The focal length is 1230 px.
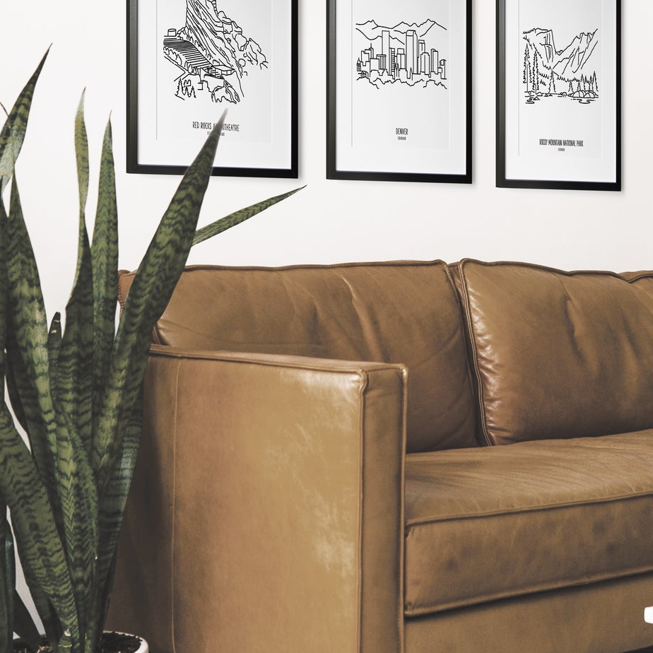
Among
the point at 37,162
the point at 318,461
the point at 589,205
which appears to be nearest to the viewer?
the point at 318,461

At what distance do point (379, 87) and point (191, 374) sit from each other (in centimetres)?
116

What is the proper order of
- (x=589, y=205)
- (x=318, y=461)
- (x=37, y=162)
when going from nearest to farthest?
1. (x=318, y=461)
2. (x=37, y=162)
3. (x=589, y=205)

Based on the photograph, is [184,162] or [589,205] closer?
[184,162]

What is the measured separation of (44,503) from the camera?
177 cm

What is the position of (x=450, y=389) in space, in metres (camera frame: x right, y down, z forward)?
(0.26, 0.13, 2.57)

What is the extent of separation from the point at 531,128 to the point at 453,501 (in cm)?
155

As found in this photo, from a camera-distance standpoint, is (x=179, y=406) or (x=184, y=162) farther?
(x=184, y=162)

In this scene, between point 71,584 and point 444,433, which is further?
point 444,433

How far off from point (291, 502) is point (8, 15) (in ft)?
4.03

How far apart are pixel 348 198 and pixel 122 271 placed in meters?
0.70

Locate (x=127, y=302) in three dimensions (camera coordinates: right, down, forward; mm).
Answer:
(-289, -35, 1820)

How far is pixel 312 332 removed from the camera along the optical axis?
7.93 feet

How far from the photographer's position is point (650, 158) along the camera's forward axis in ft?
11.1

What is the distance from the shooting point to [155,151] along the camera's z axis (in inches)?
105

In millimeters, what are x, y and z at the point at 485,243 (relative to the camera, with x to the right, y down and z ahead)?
(404, -210, 3103)

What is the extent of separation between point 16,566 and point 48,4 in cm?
111

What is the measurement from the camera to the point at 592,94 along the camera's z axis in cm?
325

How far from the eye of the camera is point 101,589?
76.9 inches

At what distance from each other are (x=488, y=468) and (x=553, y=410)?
0.53 metres

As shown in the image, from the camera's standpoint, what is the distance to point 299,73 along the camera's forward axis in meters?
2.84

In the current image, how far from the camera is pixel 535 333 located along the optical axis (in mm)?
2681

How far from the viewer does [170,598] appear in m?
2.08
